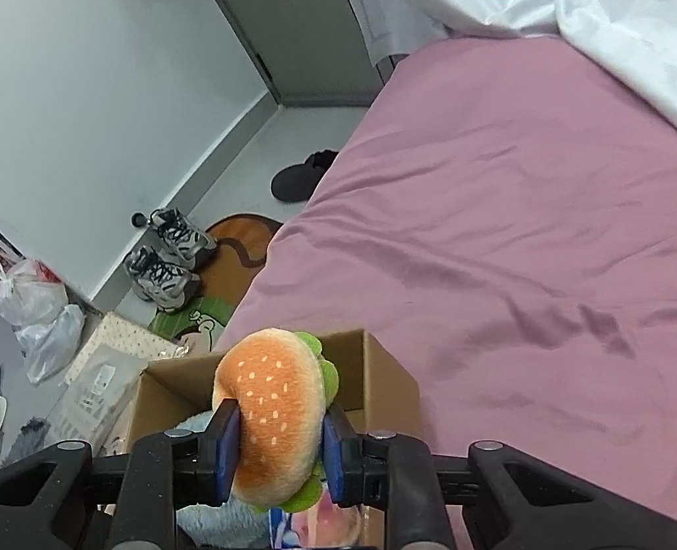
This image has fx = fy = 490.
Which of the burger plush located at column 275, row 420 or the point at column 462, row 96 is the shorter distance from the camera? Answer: The burger plush located at column 275, row 420.
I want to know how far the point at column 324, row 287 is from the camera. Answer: 39.5 centimetres.
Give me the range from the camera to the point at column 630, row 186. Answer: 33.6 centimetres.
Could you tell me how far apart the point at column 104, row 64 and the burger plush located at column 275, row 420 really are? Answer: 129.1 centimetres.
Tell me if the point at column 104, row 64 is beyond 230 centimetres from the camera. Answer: No.
